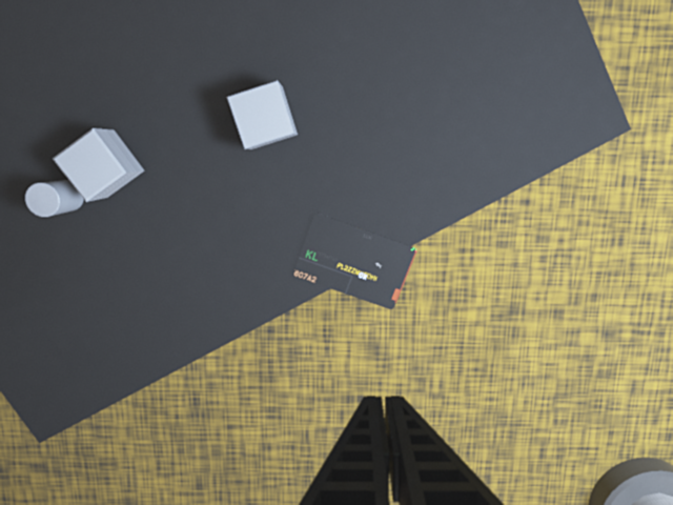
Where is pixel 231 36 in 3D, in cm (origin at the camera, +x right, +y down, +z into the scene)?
(-7.6, -15.6, 35.6)

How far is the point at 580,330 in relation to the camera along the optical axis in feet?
1.335

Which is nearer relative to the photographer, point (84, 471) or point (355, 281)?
point (355, 281)

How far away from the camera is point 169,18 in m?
0.353

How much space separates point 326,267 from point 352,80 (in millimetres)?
143

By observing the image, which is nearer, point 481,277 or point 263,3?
point 263,3

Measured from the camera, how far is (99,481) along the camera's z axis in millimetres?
431

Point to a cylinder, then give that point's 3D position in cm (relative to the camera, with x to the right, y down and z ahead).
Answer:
(53, 198), at (-19.8, -3.8, 34.4)

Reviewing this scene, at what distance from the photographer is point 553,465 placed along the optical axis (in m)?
0.432

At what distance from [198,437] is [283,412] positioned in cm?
7.7

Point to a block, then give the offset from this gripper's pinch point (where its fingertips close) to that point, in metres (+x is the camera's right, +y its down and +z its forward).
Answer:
(262, 115), offset (-0.065, -0.145, 0.177)

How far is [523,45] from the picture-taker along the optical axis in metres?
0.359

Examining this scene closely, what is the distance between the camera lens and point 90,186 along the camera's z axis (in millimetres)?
342

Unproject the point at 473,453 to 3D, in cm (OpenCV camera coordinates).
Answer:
(12.0, 17.6, 42.9)

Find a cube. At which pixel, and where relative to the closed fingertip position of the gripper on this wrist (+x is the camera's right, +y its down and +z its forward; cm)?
(98, 164), offset (-17.9, -11.2, 18.3)

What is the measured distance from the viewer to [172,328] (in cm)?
40.1

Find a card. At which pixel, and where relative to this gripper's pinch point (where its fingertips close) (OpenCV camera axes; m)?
(354, 261), offset (0.000, -0.045, 0.235)

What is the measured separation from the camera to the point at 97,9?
13.85 inches

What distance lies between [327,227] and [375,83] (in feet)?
0.372

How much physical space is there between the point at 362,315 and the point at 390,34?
0.215m

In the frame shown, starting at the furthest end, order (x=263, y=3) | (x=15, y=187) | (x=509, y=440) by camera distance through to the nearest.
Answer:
(x=509, y=440), (x=15, y=187), (x=263, y=3)
